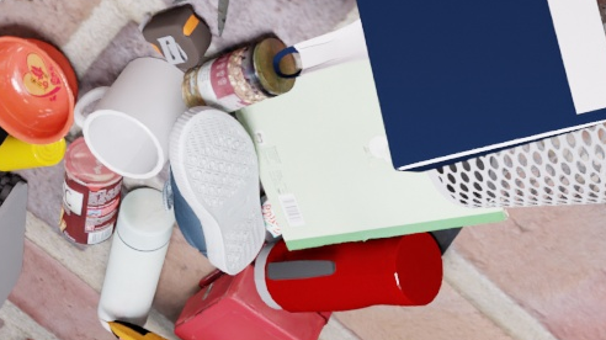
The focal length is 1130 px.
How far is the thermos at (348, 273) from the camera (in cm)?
117.3
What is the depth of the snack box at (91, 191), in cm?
130.2
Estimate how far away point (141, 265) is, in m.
1.331
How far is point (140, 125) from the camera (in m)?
1.129
